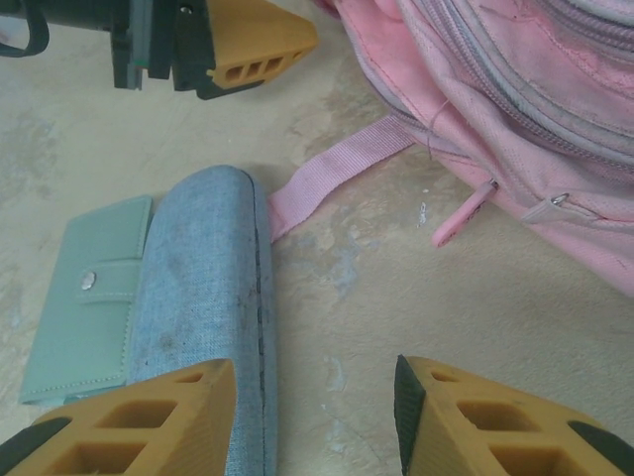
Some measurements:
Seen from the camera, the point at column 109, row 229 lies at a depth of 0.223 m.
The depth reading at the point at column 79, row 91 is 0.353 m.
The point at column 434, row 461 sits 0.067 m from the camera.
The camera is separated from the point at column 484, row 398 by 0.071 m.
